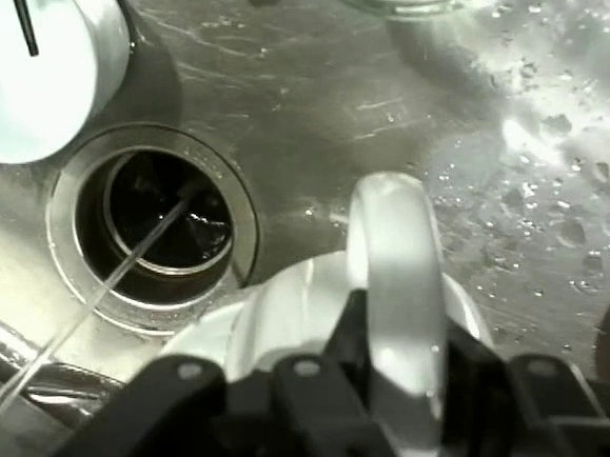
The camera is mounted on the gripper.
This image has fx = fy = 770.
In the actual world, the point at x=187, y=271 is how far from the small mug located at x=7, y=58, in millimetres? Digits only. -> 146
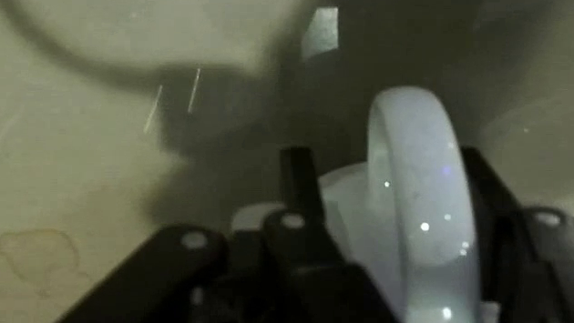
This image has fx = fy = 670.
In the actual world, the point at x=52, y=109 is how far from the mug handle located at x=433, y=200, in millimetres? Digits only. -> 120
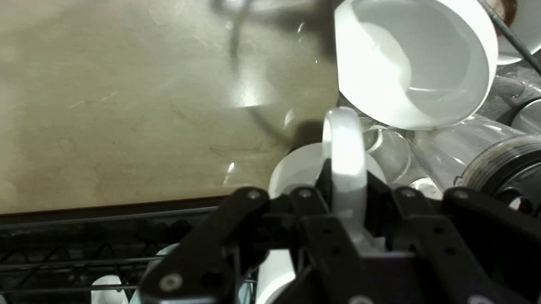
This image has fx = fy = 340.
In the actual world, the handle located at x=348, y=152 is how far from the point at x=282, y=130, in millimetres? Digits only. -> 110
